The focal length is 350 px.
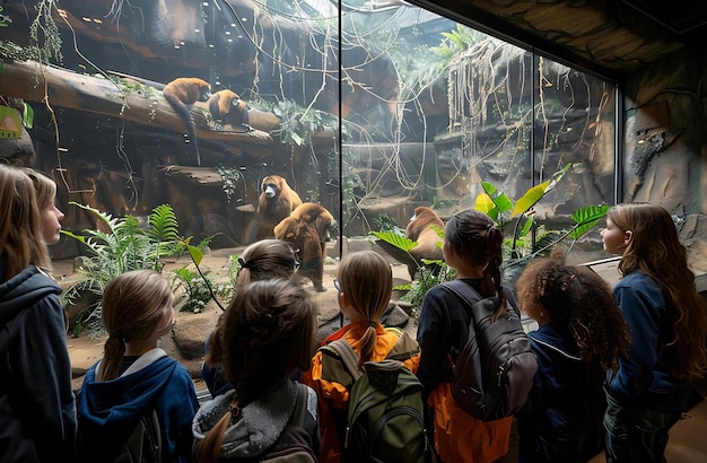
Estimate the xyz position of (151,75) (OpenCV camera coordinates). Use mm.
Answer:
(-2351, -1824, 4059)

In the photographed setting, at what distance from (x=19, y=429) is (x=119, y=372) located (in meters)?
0.24

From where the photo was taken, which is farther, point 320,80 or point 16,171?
point 320,80

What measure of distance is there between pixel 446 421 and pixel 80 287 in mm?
2858

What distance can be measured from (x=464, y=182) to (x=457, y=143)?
78 cm

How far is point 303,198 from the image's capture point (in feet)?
16.2

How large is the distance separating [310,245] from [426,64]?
4.90 m

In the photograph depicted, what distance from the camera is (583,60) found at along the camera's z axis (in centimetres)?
418

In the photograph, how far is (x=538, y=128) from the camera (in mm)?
6020

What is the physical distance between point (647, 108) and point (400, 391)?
5710mm

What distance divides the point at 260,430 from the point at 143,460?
1.31 feet

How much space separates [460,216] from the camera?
58.6 inches

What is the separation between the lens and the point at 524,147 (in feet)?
21.3

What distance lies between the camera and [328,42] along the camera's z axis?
5406mm

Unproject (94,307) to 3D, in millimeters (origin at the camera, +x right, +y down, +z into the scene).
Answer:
(-2041, 600, 2740)

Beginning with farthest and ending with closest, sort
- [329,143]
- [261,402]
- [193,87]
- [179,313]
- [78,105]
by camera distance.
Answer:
[329,143] > [193,87] > [78,105] > [179,313] > [261,402]

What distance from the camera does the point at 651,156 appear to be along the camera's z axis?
482cm

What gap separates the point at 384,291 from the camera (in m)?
1.35

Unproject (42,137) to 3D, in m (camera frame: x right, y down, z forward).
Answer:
(-2.65, -0.80, 2.96)

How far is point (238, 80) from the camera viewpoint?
4883 millimetres

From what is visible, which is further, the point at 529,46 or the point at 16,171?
the point at 529,46

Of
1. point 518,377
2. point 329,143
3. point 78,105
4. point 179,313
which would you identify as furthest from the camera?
point 329,143
